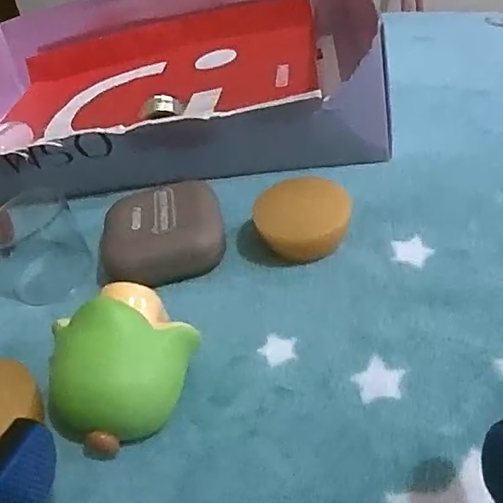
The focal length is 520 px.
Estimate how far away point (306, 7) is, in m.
0.38
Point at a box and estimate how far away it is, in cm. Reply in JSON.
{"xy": [330, 118], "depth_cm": 21.7}
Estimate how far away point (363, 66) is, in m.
0.20
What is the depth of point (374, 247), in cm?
19.6
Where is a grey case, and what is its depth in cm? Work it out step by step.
Location: (163, 233)
Opposite edges: (99, 249), (222, 221)
Span in pixels = √((222 − 99)² + (249 − 221)²) = 126 px
Real span ≈ 4.9 cm
Distance from the camera = focal length × real span / span in pixels = 520 × 4.9 / 126 = 20.2 cm
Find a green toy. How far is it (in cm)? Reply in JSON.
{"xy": [116, 372], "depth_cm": 13.6}
